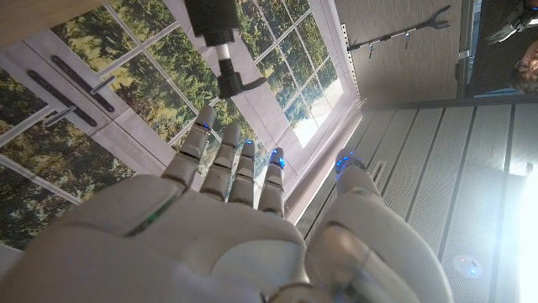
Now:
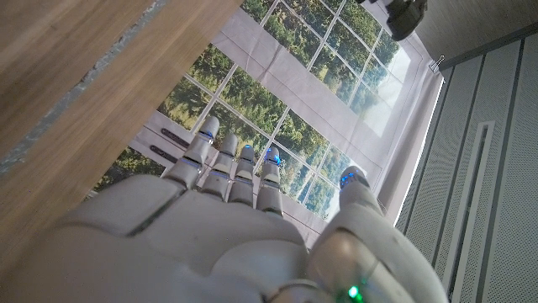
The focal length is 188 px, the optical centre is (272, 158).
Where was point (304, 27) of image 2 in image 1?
[262, 20]
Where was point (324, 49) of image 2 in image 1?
[275, 50]
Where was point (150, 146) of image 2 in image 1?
[29, 71]
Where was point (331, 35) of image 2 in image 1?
[285, 41]
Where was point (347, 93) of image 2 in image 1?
[285, 99]
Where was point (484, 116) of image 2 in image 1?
[382, 156]
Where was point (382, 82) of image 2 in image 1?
[317, 101]
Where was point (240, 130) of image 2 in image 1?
[165, 94]
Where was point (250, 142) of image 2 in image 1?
[174, 112]
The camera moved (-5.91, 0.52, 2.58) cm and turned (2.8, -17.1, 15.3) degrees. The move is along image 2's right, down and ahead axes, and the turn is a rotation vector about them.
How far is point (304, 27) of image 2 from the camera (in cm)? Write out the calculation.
Match in image 1: (262, 20)
Lens distortion: small, but non-square pixels can throw off triangulation
Estimated depth ≈ 63.1 cm
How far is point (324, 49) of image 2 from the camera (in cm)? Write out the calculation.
Match in image 1: (275, 50)
Lens distortion: small, but non-square pixels can throw off triangulation
Estimated depth ≈ 65.4 cm
